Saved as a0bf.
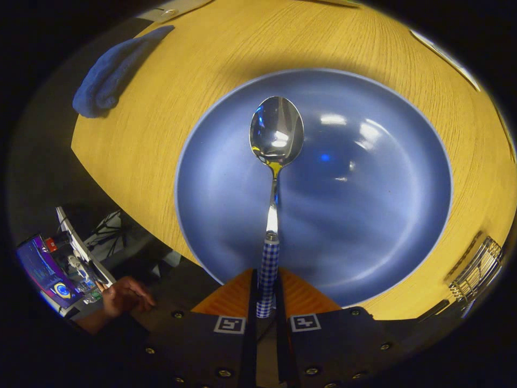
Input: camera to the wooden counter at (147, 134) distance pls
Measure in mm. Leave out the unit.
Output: 151
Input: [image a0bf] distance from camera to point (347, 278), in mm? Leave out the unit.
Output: 114
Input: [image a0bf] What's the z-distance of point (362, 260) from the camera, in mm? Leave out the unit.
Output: 113
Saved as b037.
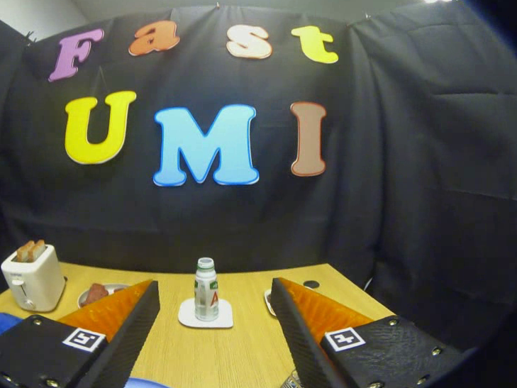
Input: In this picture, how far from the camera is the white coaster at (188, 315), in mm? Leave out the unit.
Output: 487
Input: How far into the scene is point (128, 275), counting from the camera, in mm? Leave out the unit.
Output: 663
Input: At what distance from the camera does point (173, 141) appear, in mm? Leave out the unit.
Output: 671
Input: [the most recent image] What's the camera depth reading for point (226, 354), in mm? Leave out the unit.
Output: 359
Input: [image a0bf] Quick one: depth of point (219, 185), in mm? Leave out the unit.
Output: 126
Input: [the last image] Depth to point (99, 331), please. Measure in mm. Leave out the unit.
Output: 64
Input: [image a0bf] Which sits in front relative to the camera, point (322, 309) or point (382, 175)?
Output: point (322, 309)
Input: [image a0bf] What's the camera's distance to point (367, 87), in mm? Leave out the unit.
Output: 73
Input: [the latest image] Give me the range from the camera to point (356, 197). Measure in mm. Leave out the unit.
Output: 834
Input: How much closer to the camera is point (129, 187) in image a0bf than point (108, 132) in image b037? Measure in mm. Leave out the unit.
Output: 444
